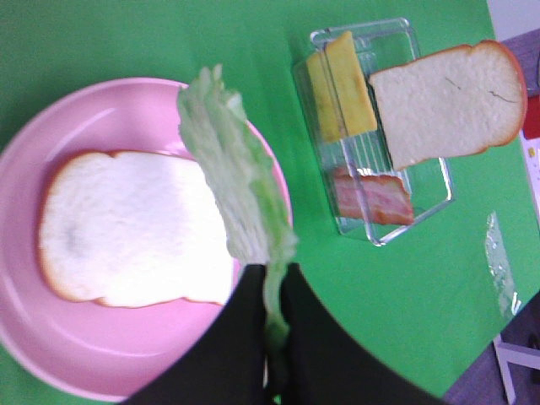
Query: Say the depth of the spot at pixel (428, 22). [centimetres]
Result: 52.5
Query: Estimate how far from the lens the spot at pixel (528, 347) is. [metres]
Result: 1.988
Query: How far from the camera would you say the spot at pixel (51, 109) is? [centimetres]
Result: 24.4
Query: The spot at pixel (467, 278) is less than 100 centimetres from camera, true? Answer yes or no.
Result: Yes.
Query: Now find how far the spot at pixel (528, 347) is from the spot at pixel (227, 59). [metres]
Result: 2.248
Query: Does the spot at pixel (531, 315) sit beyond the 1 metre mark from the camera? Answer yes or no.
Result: Yes.
